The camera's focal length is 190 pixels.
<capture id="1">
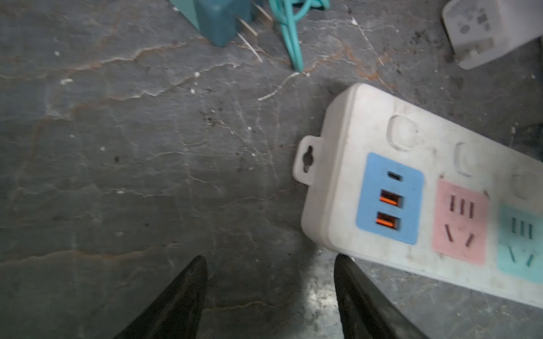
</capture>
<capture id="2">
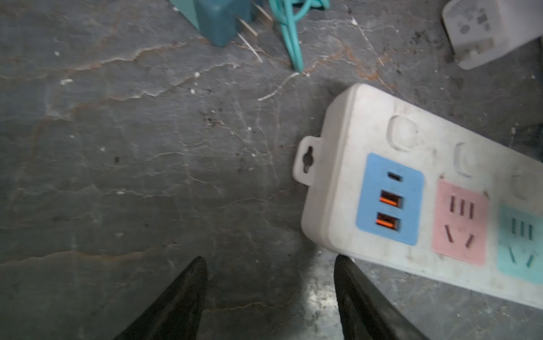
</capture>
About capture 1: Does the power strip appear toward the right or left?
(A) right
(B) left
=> A
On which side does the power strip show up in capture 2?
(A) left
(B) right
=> B
